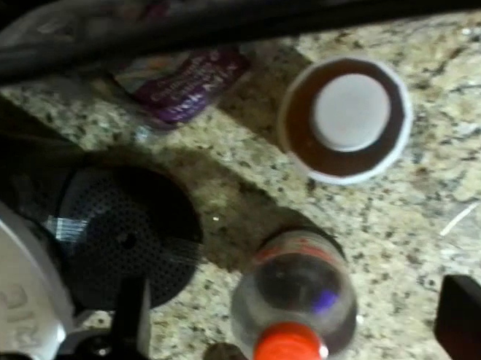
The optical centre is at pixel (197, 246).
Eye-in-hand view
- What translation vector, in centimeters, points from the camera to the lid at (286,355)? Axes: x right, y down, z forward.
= [3.8, 4.7, 22.9]
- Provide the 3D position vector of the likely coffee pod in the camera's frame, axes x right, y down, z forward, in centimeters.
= [6.1, -5.5, 22.4]
